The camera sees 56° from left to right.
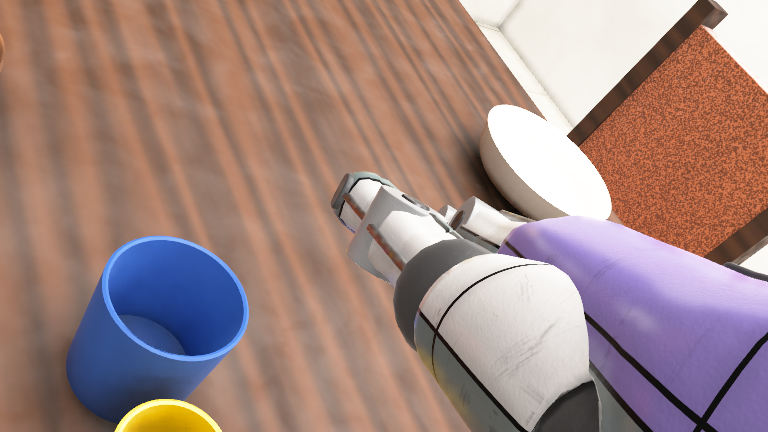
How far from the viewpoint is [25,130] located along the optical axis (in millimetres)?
506

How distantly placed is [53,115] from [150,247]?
190 mm

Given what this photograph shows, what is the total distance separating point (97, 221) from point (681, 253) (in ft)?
1.478

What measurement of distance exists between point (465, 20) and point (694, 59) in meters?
0.565

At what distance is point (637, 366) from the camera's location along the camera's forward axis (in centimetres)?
7.8

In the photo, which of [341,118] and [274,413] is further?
[341,118]

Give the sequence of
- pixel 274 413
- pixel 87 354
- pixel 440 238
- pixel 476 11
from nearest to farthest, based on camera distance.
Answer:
pixel 440 238 < pixel 87 354 < pixel 274 413 < pixel 476 11

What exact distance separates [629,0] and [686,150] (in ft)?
6.060

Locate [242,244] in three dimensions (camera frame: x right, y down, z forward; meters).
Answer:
(-0.107, 0.022, 0.550)

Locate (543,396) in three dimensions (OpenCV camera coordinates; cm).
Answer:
(2.0, 2.2, 8.9)

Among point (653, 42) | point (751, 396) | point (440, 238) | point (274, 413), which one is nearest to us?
point (751, 396)

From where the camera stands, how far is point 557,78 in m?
3.319

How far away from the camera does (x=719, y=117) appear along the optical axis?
4.595 feet

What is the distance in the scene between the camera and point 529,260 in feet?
0.380

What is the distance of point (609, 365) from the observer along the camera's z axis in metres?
0.084

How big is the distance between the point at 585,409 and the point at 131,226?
0.461 meters

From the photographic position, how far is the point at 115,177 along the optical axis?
20.61 inches

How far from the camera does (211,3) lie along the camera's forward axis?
755 mm

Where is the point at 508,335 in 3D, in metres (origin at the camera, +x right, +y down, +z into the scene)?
(0.017, 0.016, 0.099)

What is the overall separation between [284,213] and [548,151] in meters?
0.429

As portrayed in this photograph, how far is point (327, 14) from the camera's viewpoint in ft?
2.917

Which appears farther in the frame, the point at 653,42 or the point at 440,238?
the point at 653,42

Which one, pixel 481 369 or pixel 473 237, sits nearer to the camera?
pixel 481 369
